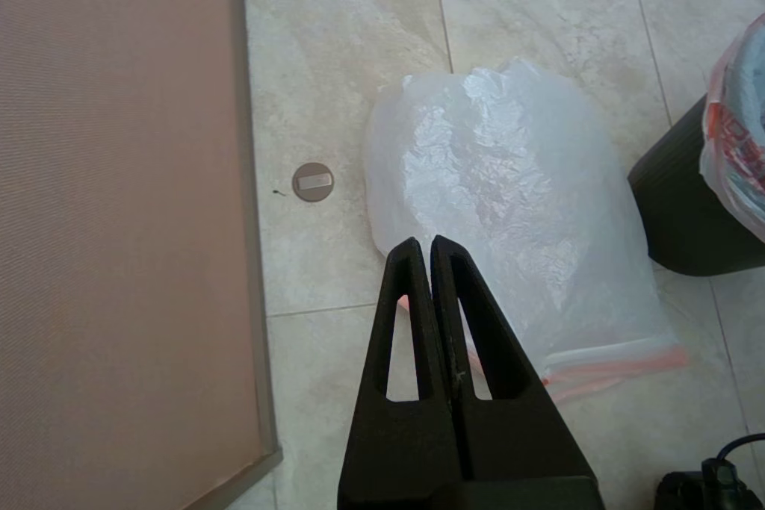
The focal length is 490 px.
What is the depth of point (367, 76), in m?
0.740
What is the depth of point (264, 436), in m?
0.587
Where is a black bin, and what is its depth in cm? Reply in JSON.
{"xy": [677, 224], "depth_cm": 57.5}
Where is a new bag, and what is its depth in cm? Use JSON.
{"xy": [513, 210], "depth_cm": 54.0}
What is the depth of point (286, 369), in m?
0.640
